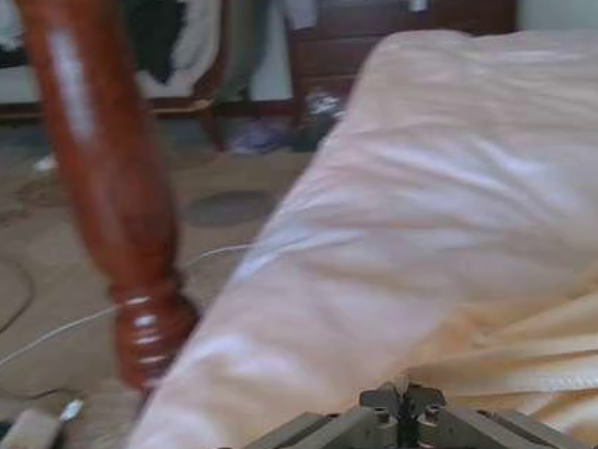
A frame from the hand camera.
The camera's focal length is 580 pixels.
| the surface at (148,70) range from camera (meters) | 2.92 |
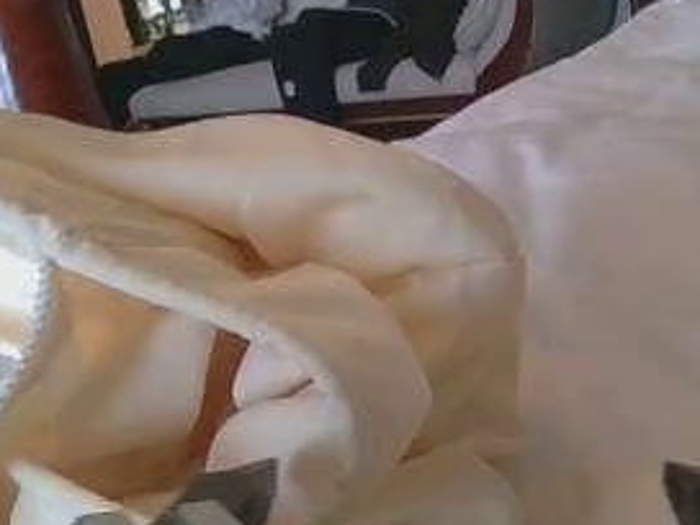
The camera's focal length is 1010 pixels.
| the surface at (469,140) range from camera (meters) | 0.73 |
